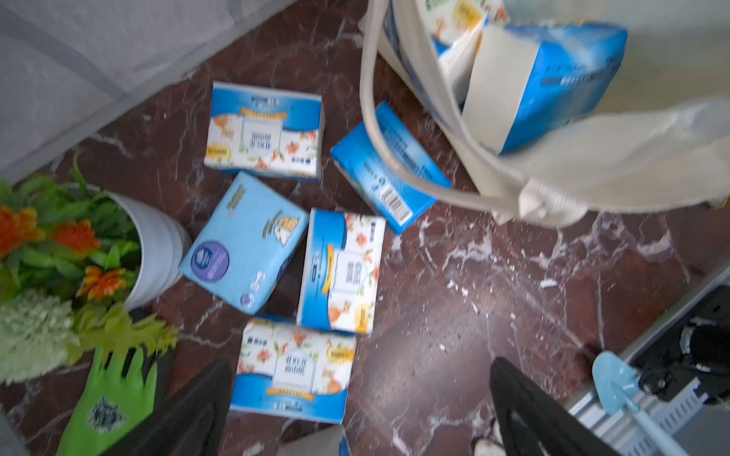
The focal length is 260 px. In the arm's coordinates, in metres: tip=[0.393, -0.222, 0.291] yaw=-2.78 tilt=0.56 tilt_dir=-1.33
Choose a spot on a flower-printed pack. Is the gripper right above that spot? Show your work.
Flower-printed pack: pixel (338, 296)
Spot straight below the gripper: (350, 288)
Offset right in the image ~ -0.013 m
Offset up in the image ~ -0.009 m
Image right, in the arm's axes = (cos(yaw), sin(yaw)) = (cos(-2.78), sin(-2.78)) = (-0.935, -0.354)
Image up, in the arm's axes = (-sin(yaw), cos(yaw)) = (0.354, -0.935)
Move = offset right * image right + offset up * image up = -0.013 * (-0.935, -0.354) + (-0.009) * (0.354, -0.935) = (0.009, 0.013) m
Goal = tip + move = (0.393, -0.222) + (0.009, 0.013) = (0.402, -0.209) m
Distance to move = sqrt(0.009**2 + 0.013**2) = 0.016 m
Lined up (within 0.02 m)? 0.016 < 0.02, so yes
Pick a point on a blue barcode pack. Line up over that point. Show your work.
Blue barcode pack: pixel (391, 197)
Spot straight below the gripper: (350, 288)
Offset right in the image ~ 0.050 m
Offset up in the image ~ 0.102 m
Image right, in the arm's axes = (cos(yaw), sin(yaw)) = (cos(-2.78), sin(-2.78)) = (-0.935, -0.354)
Image up, in the arm's axes = (-sin(yaw), cos(yaw)) = (0.354, -0.935)
Move = offset right * image right + offset up * image up = 0.050 * (-0.935, -0.354) + 0.102 * (0.354, -0.935) = (-0.011, -0.113) m
Goal = tip + move = (0.393, -0.222) + (-0.011, -0.113) = (0.382, -0.335) m
Distance to move = sqrt((-0.011)**2 + (-0.113)**2) = 0.114 m
Lined up already (within 0.02 m)? 0.114 >= 0.02, so no
